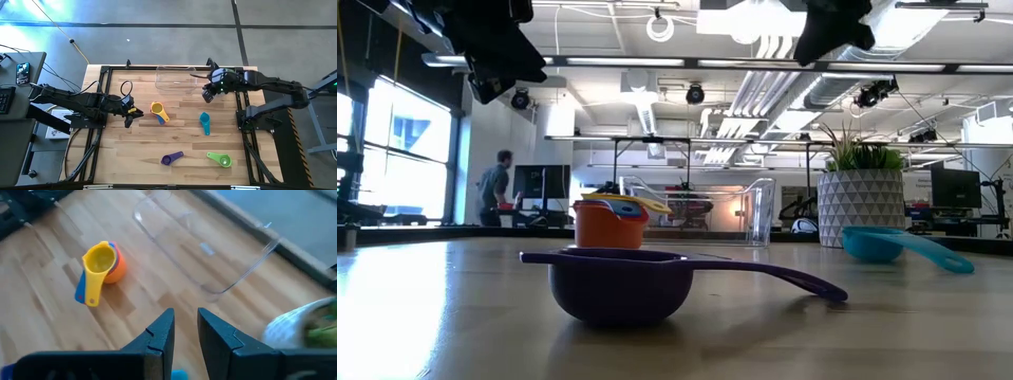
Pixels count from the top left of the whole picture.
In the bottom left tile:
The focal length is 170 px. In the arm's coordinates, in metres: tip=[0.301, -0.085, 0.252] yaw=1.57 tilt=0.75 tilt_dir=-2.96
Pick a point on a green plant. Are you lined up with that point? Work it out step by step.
Green plant: at (322, 338)
Spot straight below the gripper: (197, 341)
Gap right in the picture ≈ 0.151 m
Gap up in the picture ≈ -0.006 m
Picture right, in the arm's axes = (cos(yaw), sin(yaw)) = (cos(1.57), sin(1.57)) = (0.001, 1.000)
Picture up, in the arm's axes = (-sin(yaw), cos(yaw)) = (-1.000, 0.001)
Move = gap right · picture right + gap up · picture up = 0.151 · (0.001, 1.000) + (-0.006) · (-1.000, 0.001) = (0.006, 0.151) m
Target = tip + move = (0.301, -0.085) + (0.006, 0.151) = (0.307, 0.066) m
Distance to move = √(0.006² + 0.151²) = 0.151 m
Lined up (within 0.02 m)? 0.151 ≥ 0.02, so no
